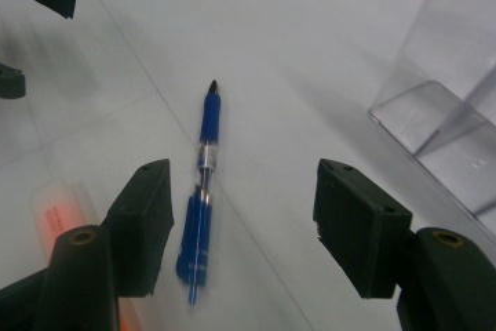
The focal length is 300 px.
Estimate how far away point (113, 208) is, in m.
0.07
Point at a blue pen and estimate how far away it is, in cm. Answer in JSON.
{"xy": [192, 258], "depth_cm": 15.4}
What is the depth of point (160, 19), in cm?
26.8
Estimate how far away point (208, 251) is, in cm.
16.4
